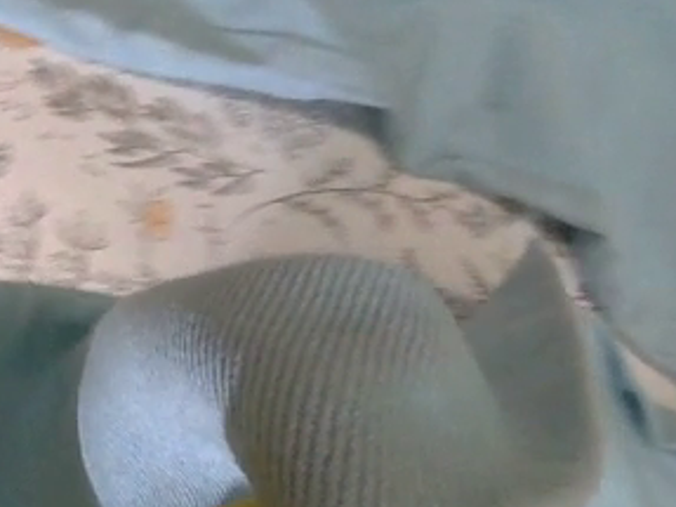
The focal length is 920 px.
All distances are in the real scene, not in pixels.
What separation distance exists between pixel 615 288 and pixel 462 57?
0.460ft

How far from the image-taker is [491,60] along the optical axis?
1.530 ft

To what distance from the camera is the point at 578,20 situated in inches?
19.24

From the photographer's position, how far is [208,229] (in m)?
0.405

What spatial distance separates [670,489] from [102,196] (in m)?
0.308

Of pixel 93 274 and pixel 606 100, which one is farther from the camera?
pixel 606 100

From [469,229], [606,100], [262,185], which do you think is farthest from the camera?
[606,100]

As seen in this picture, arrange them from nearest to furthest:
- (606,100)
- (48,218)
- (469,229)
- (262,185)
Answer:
(48,218)
(262,185)
(469,229)
(606,100)

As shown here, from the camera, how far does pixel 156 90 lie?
1.332 feet

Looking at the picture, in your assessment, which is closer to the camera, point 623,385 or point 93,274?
point 93,274

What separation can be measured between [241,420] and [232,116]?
0.342 metres

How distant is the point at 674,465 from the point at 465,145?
0.191 meters

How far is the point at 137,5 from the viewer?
0.408 metres

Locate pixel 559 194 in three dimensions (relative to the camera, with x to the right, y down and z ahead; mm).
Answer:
(112, -30, 468)

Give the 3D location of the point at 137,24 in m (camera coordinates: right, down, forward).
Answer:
(-0.091, -0.103, 0.406)

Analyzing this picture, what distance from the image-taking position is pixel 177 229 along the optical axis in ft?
1.313

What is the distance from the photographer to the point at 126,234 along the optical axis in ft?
1.287

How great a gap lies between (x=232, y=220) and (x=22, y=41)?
0.120 metres

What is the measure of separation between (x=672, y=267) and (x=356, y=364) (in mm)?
435

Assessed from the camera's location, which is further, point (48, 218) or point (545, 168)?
point (545, 168)

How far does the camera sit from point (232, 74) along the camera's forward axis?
417 millimetres

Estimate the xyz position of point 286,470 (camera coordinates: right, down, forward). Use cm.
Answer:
(-0.5, 1.9, 8.0)

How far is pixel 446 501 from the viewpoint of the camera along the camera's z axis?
81 millimetres
